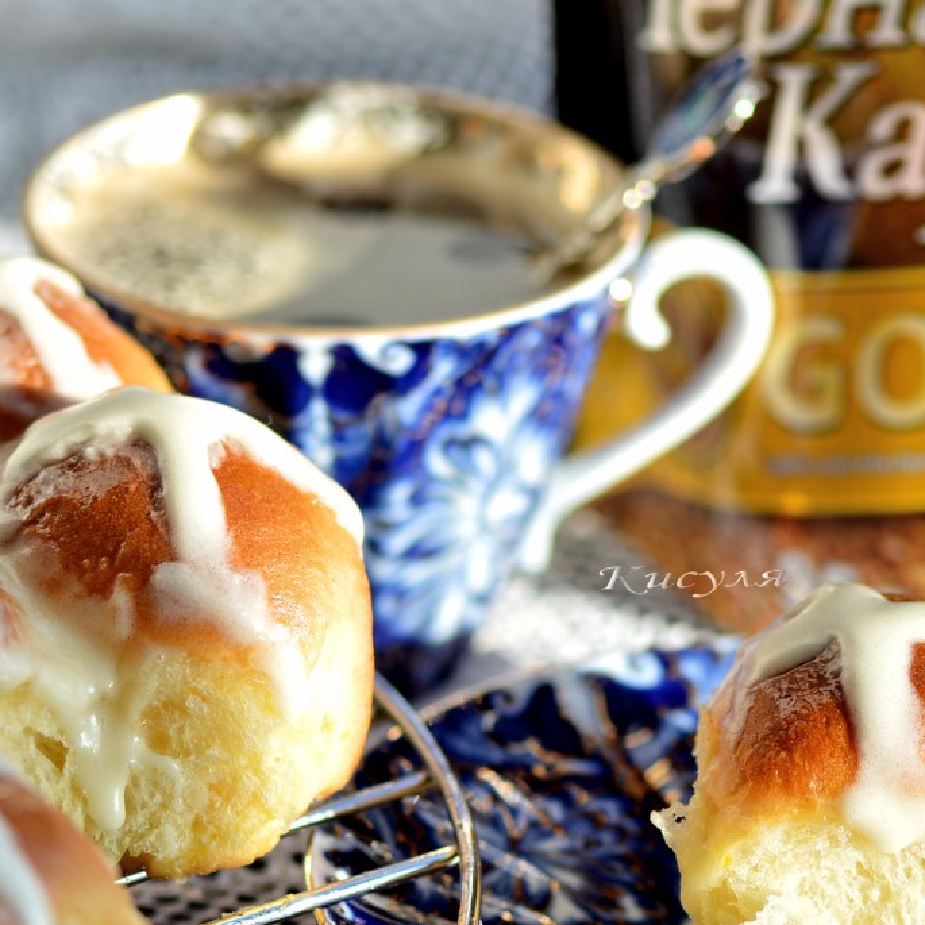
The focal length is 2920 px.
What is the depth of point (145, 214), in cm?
44.4
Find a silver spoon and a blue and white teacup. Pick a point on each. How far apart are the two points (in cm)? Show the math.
Silver spoon: at (666, 153), depth ≈ 42.6 cm
Blue and white teacup: at (393, 311), depth ≈ 42.2 cm
Difference in the image plane ≈ 4.6 cm
Depth difference = 42.6 - 42.2 = 0.4 cm
Total distance = √(difference in the image plane² + depth difference²) = √(4.6² + 0.4²) = 4.6 cm
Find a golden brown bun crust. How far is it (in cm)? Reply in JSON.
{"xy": [875, 887], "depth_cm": 33.7}
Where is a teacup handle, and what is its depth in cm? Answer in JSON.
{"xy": [689, 397], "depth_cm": 44.1}
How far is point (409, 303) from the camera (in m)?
0.425
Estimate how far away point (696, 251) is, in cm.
43.0
